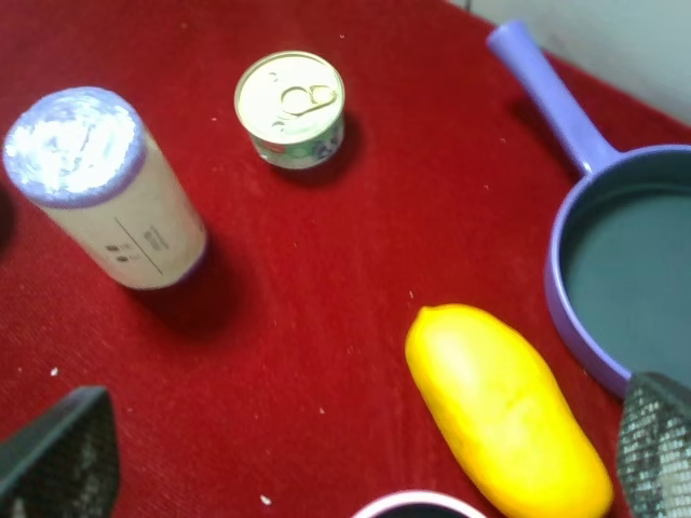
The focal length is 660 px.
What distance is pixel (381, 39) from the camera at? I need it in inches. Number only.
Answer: 18.0
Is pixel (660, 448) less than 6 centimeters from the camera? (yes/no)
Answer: No
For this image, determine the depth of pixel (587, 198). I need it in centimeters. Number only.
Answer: 38.3
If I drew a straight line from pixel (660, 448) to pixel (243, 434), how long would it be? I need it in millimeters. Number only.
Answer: 285
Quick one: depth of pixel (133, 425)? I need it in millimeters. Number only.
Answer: 362
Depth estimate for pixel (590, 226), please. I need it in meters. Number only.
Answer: 0.391
